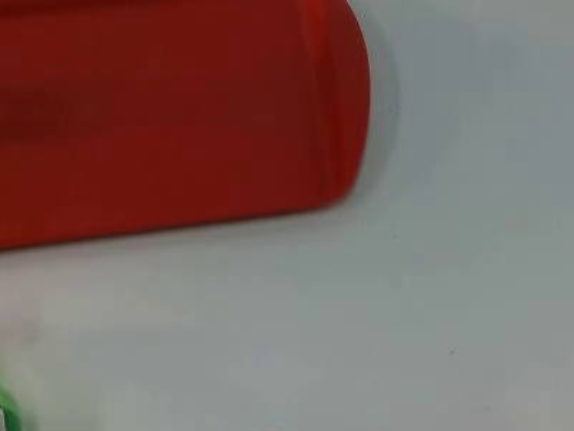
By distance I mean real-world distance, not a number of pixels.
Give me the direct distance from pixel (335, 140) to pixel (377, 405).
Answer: 19.0 centimeters
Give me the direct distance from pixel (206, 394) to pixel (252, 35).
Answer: 30.2 centimeters
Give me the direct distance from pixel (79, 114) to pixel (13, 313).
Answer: 16.6 centimeters
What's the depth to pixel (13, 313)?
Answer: 50.1 centimeters
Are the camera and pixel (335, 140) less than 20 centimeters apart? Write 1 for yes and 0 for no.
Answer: 0
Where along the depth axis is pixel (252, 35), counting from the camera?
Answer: 65.2 centimeters
